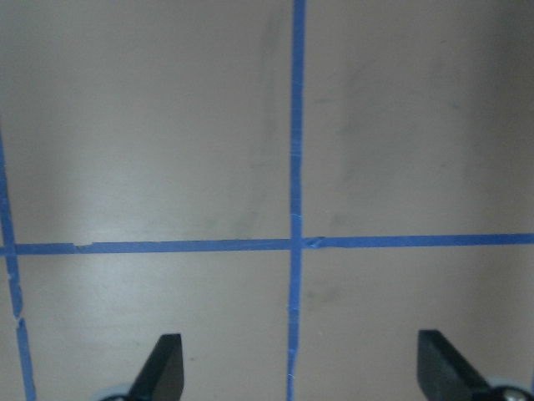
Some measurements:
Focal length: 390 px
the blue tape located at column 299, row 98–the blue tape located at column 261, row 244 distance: 0.125 m
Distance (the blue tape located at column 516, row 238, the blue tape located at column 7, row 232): 0.437 m
